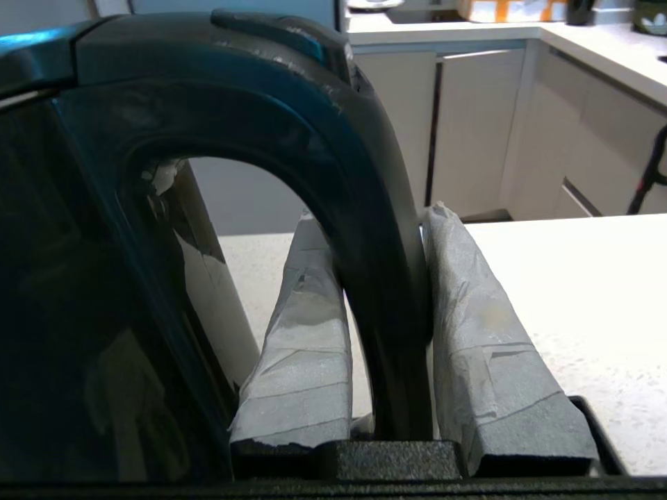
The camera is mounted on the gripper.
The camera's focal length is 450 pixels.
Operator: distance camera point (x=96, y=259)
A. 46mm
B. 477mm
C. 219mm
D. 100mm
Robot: D
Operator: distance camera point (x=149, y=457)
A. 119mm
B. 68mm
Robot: A
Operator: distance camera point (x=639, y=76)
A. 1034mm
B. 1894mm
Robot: A
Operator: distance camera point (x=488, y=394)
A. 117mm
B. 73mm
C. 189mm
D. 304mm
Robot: B
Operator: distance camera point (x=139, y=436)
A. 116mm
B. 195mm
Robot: A
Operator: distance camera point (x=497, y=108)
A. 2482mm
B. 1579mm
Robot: B
